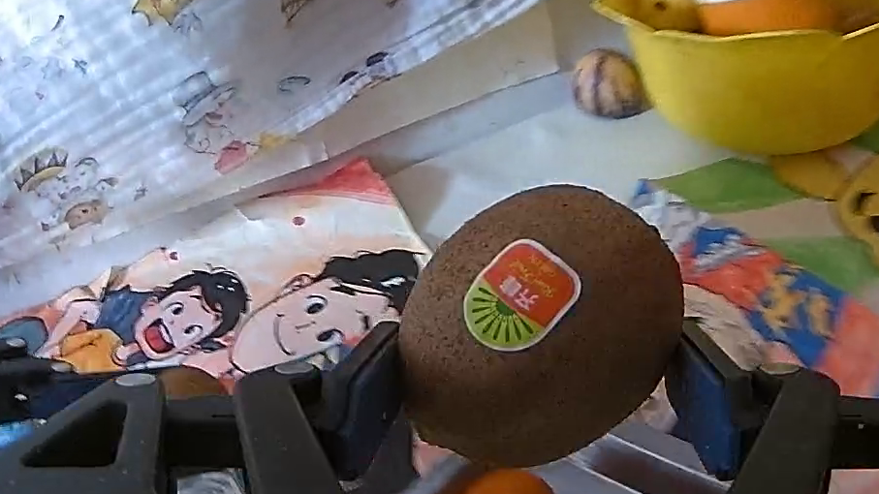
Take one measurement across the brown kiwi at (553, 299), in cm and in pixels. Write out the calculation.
Physical size ~ 5.2 cm
Edge pixels: (474, 459), (605, 196)
Size in the image = sqrt((605 - 474)**2 + (459 - 196)**2) = 294 px
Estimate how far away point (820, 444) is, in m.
0.07
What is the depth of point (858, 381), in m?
0.25
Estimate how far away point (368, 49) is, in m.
0.44
